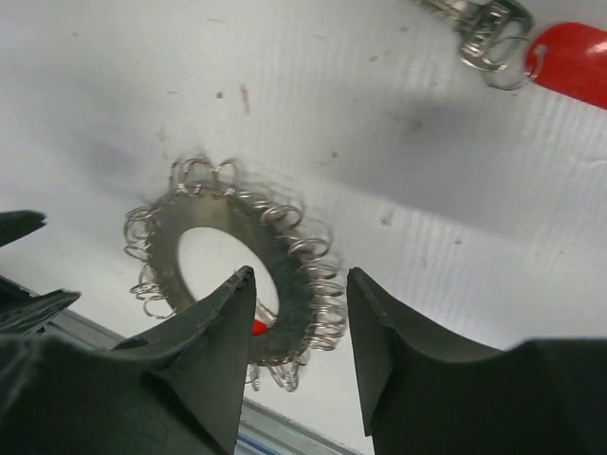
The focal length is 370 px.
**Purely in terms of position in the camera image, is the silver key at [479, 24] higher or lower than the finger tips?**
In the camera image, the silver key at [479, 24] appears higher than the finger tips.

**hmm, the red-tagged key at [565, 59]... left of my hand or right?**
That's right.

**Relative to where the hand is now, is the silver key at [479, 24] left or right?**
Right, as far as I can tell.

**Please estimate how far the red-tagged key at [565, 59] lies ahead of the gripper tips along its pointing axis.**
Looks like 0.049 metres.

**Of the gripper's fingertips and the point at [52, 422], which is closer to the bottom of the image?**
The point at [52, 422] is closer to the bottom edge than the gripper's fingertips.

